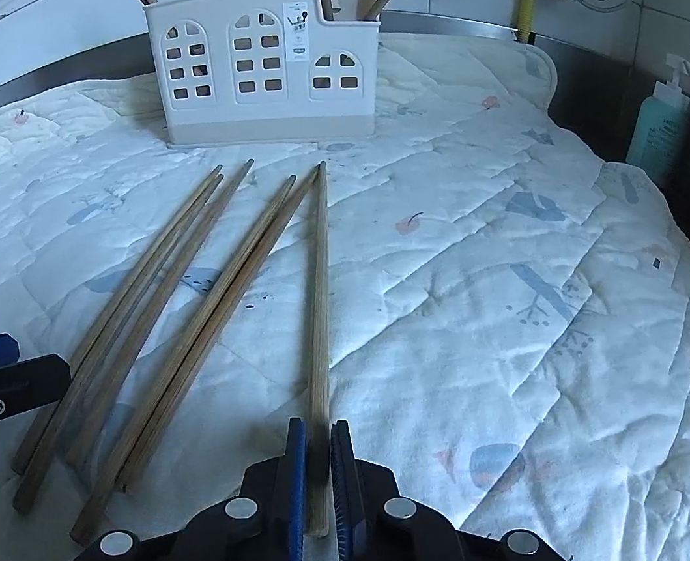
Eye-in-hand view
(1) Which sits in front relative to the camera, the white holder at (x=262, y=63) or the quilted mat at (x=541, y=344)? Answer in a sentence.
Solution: Measured from the camera, the closer of the white holder at (x=262, y=63) and the quilted mat at (x=541, y=344) is the quilted mat.
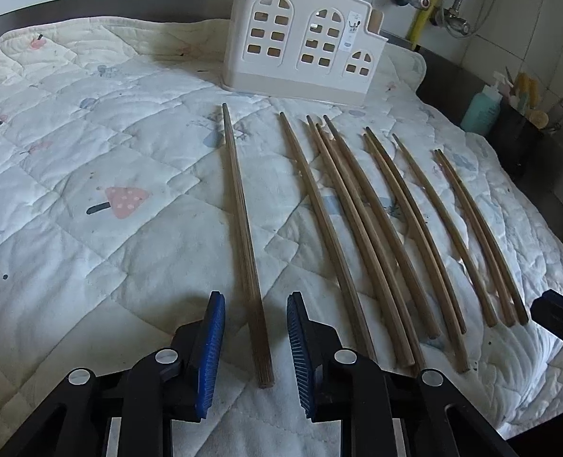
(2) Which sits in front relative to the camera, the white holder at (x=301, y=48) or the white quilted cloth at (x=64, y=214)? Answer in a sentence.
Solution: Measured from the camera, the closer of the white holder at (x=301, y=48) and the white quilted cloth at (x=64, y=214) is the white quilted cloth.
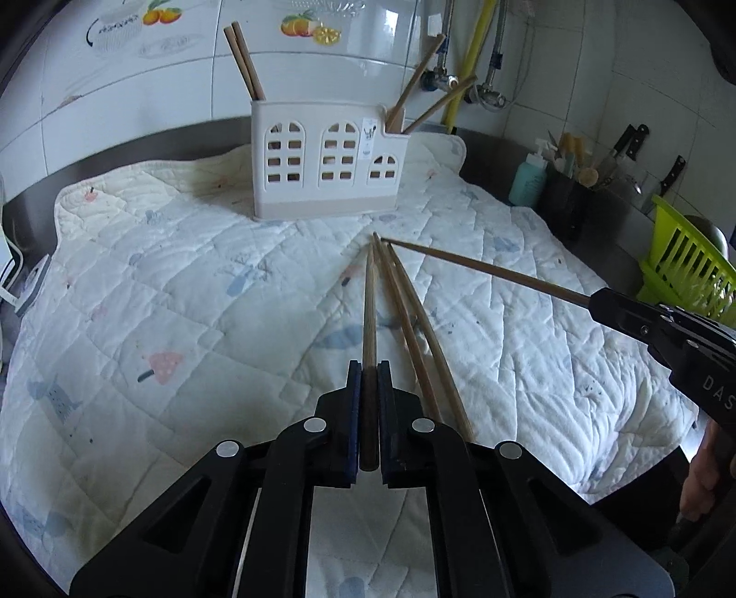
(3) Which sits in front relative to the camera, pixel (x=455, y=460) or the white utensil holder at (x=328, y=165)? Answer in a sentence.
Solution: Measured from the camera, the closer of pixel (x=455, y=460) and the white utensil holder at (x=328, y=165) is pixel (x=455, y=460).
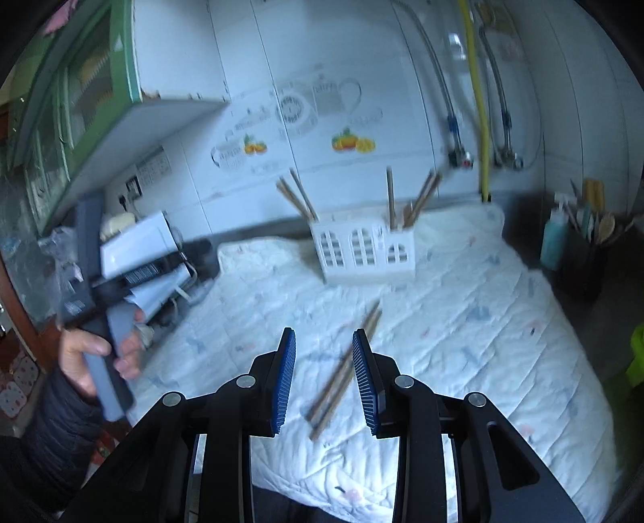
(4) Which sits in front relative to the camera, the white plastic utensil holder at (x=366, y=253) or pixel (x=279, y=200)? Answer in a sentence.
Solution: Measured from the camera, the closer of the white plastic utensil holder at (x=366, y=253) and pixel (x=279, y=200) is the white plastic utensil holder at (x=366, y=253).
